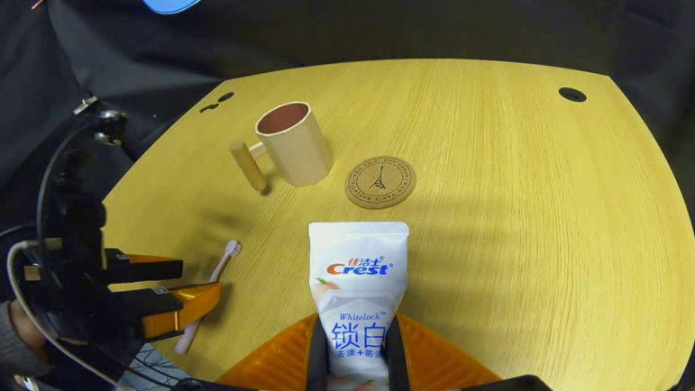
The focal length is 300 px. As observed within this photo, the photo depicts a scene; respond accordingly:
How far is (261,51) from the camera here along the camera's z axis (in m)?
0.67

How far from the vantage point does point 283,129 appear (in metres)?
0.38

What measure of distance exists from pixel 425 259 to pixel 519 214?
11.3 cm

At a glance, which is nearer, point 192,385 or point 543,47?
point 192,385

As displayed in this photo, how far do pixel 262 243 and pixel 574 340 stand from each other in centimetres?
35.7

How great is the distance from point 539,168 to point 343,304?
0.990 ft

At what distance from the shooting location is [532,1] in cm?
32.9

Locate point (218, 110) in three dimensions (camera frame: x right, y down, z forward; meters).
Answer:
(-0.353, -0.263, 0.707)

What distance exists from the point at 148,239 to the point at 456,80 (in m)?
0.66

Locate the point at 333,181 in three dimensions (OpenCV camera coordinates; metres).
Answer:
(-0.019, -0.021, 0.386)

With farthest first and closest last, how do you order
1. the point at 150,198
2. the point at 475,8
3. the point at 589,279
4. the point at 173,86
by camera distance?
1. the point at 173,86
2. the point at 150,198
3. the point at 475,8
4. the point at 589,279

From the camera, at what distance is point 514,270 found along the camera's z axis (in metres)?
0.23

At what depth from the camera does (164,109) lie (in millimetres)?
895

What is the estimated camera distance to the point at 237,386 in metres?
0.07

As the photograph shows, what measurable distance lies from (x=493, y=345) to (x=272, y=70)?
852 mm

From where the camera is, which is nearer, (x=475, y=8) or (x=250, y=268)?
(x=250, y=268)

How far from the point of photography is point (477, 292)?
22.5cm

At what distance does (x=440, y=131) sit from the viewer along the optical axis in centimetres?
39.4

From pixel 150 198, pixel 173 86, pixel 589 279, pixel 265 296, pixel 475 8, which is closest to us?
pixel 589 279

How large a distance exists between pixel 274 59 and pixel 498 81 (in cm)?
56.6

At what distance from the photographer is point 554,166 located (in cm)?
28.9

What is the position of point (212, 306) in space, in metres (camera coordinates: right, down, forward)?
(-0.149, 0.138, 0.272)

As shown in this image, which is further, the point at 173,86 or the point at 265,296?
the point at 173,86
